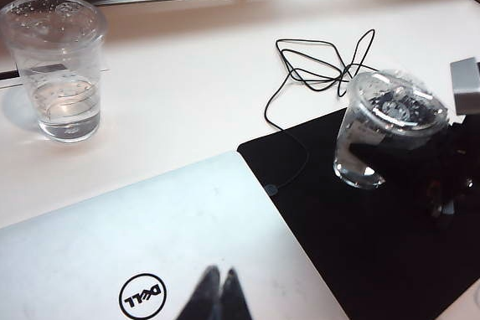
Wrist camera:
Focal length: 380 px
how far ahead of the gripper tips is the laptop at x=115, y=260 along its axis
about 18.5cm
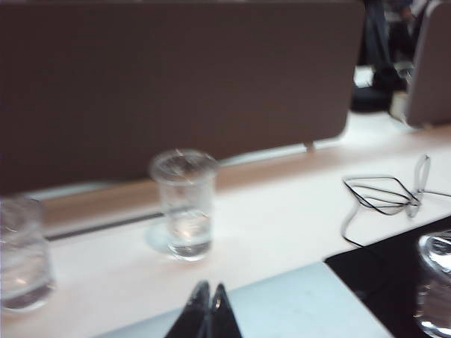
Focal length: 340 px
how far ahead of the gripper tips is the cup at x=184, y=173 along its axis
about 33.0cm
